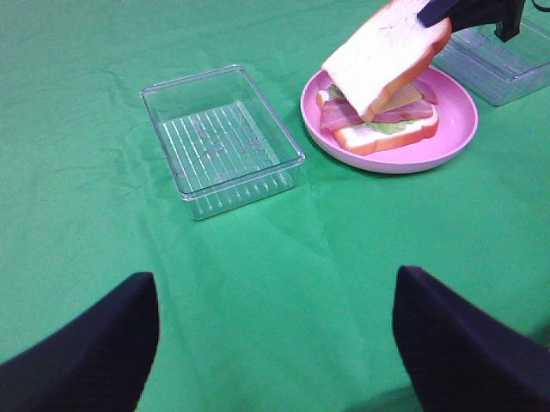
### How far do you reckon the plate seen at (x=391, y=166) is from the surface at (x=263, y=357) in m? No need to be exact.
0.24

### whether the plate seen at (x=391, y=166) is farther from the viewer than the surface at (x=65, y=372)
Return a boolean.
True

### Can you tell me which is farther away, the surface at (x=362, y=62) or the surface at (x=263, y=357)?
surface at (x=362, y=62)

